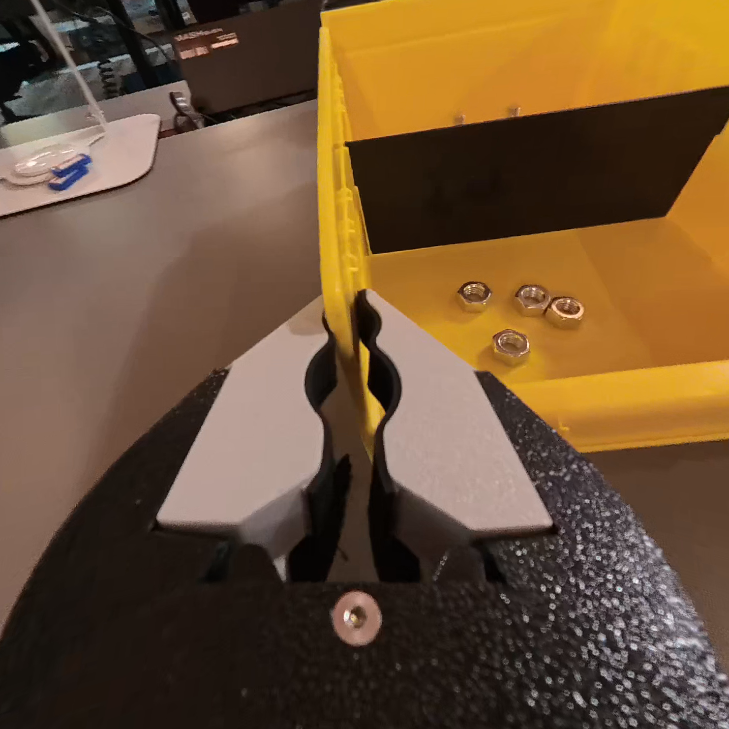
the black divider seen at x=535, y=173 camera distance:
216 mm
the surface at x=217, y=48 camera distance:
466 mm
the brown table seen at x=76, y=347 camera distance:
253 mm
